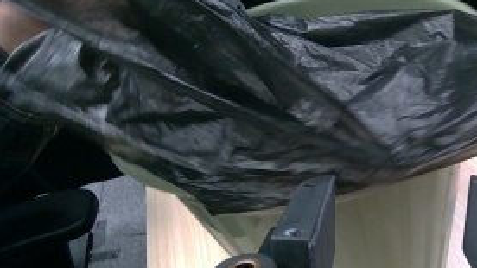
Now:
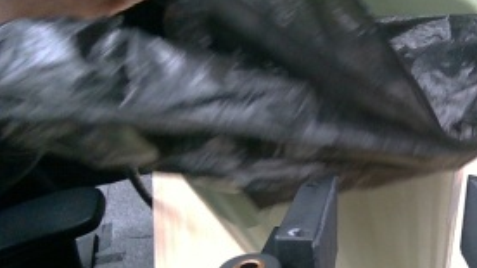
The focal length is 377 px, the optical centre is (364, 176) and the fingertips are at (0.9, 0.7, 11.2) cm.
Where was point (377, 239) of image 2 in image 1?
[372, 240]
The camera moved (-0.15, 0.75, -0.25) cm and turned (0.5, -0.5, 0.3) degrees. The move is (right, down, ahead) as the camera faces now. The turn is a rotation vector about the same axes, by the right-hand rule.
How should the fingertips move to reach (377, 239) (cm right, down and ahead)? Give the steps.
Same point in image 1: (372, 240)
Lens distortion: small
Corrected for the turn = (372, 240) rotated by (-0.5, 0.5, -0.3) degrees = (376, 243)
Shift in y = 243 - 239 = 4 px, too small to triangulate
Estimated depth ≈ 21.5 cm
Right of the camera = (x - centre x) × depth / focal length = (377 - 364) × 21.5 / 377 = 0.7 cm
Down from the camera = (y - centre y) × depth / focal length = (239 - 176) × 21.5 / 377 = 3.6 cm
Offset = (right, down, depth) - fingertips = (0.7, 3.6, 21.5) - (0.9, 0.7, 11.2) = (-0.2, 2.9, 10.3) cm
Between the fingers? no
